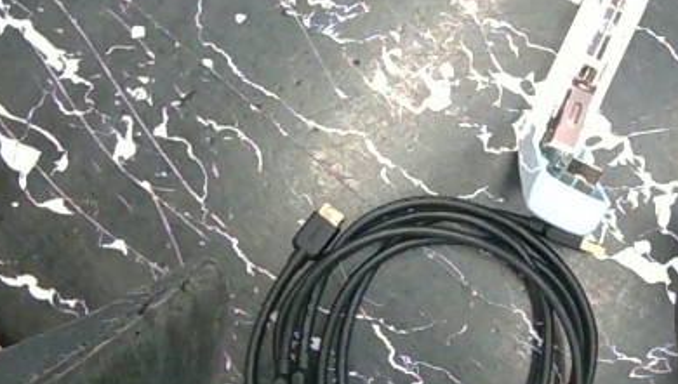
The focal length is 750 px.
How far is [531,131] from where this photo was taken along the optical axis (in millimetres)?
356

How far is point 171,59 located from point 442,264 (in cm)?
16.5

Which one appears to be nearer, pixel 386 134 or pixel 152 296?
pixel 152 296

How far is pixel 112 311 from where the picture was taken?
0.387 ft

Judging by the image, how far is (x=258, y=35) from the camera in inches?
14.87

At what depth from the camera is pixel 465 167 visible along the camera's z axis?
0.370 m

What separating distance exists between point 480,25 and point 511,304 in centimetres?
14.1

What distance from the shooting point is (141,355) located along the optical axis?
115 millimetres

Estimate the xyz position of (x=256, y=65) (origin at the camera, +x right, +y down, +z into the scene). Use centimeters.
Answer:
(-3.9, -6.2, 37.7)

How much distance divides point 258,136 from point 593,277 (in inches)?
7.10

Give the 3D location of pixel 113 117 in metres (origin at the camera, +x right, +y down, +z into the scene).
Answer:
(-0.105, -0.036, 0.380)

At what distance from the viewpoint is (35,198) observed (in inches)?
14.96

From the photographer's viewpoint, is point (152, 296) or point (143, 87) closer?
point (152, 296)

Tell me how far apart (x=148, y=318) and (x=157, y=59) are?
0.280 meters

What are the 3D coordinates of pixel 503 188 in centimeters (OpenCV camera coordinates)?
(8.3, -0.2, 36.9)

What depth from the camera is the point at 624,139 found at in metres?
0.366

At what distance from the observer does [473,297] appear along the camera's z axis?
36.8cm

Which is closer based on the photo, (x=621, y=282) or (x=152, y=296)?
(x=152, y=296)

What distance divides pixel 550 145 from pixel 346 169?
101mm

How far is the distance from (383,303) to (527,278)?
0.072 metres

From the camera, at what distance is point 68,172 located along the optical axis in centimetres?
38.0
